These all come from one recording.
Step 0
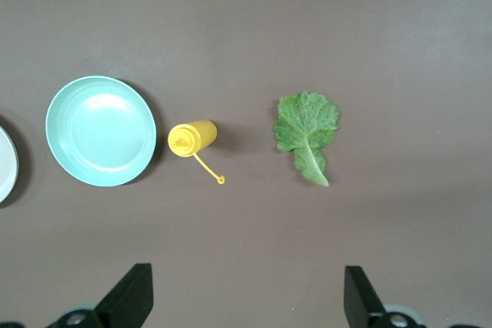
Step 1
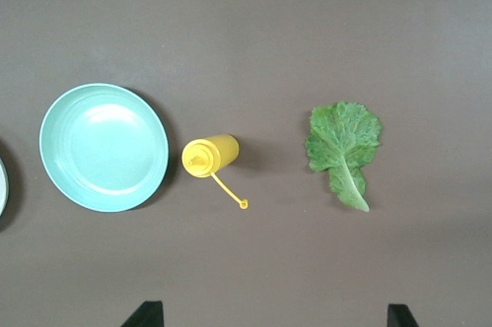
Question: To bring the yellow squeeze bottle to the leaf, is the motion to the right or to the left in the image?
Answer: Right.

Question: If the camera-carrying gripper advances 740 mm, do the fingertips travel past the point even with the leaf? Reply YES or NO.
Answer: YES.

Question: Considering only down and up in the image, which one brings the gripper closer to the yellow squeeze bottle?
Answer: Up.

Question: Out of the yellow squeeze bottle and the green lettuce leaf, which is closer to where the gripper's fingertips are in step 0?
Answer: The yellow squeeze bottle.

